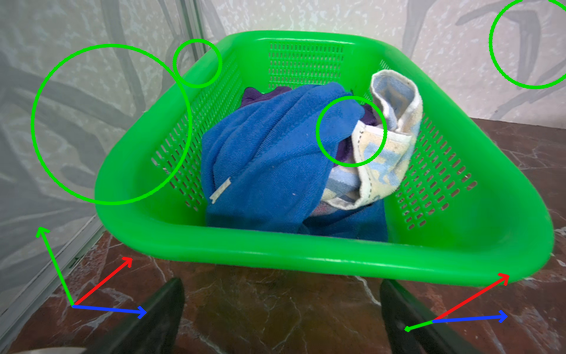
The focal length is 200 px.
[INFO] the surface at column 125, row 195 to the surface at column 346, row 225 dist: 6.5 inches.
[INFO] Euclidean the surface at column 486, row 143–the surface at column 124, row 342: 8.9 inches.
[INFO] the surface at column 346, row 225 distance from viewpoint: 7.2 inches.
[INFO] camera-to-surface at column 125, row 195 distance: 4.2 inches.
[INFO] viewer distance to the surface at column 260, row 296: 6.5 inches.
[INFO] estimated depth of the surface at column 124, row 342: 2.5 inches.
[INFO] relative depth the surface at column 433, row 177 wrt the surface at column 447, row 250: 3.1 inches.
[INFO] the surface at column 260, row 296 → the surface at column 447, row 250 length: 5.3 inches.
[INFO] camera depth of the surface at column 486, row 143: 5.7 inches.
